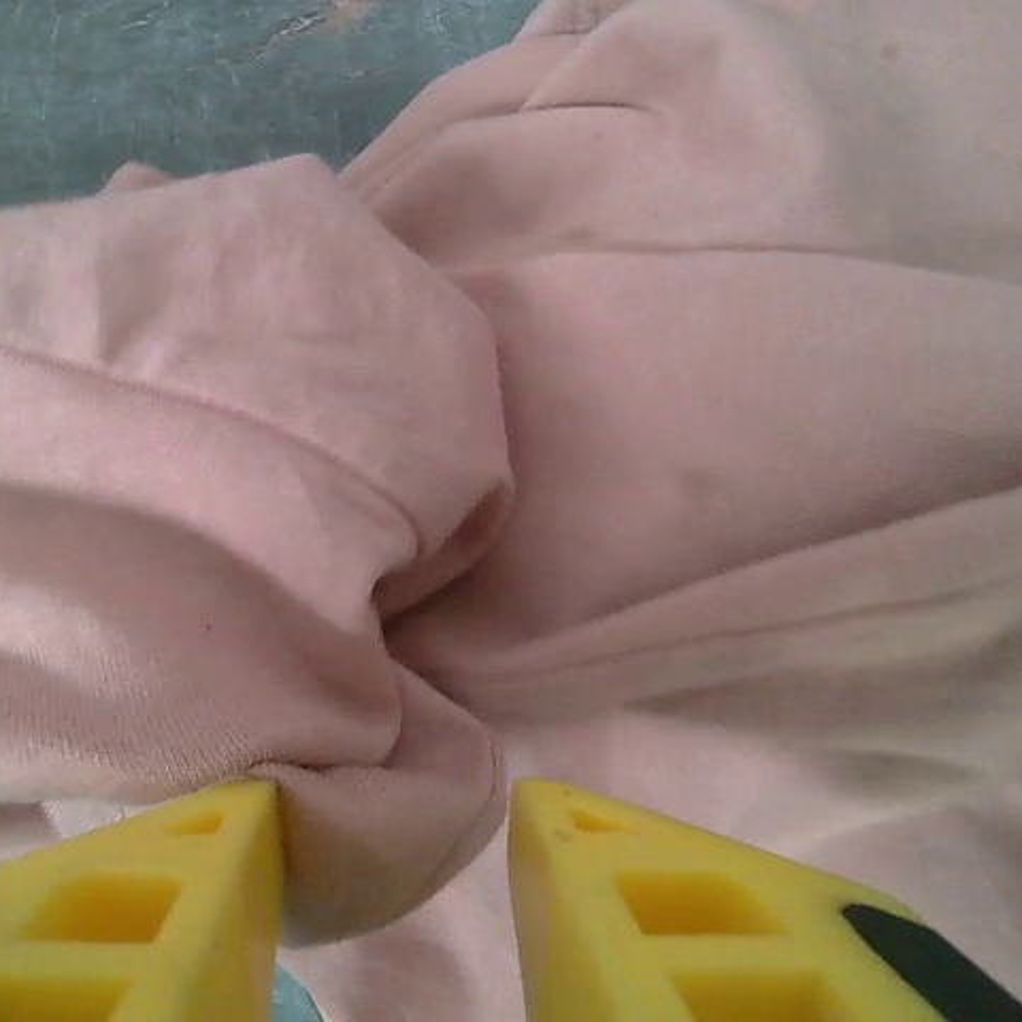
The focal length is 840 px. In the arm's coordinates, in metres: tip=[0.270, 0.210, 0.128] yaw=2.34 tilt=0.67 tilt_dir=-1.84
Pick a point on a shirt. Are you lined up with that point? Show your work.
Shirt: pixel (665, 363)
Going straight down, the gripper lands at: (437, 790)
Gap right in the image ≈ 0.028 m
Gap up in the image ≈ 0.062 m
Image right, in the arm's axes = (cos(yaw), sin(yaw)) = (cos(2.34), sin(2.34)) = (-0.696, 0.718)
Image up, in the arm's axes = (-sin(yaw), cos(yaw)) = (-0.718, -0.696)
Move = gap right · image right + gap up · image up = 0.028 · (-0.696, 0.718) + 0.062 · (-0.718, -0.696) = (-0.064, -0.023) m
Target = tip + move = (0.270, 0.210) + (-0.064, -0.023) = (0.206, 0.187) m
Length of the move = √((-0.064)² + (-0.023)²) = 0.068 m
Lined up (within 0.02 m)? 0.068 ≥ 0.02, so no
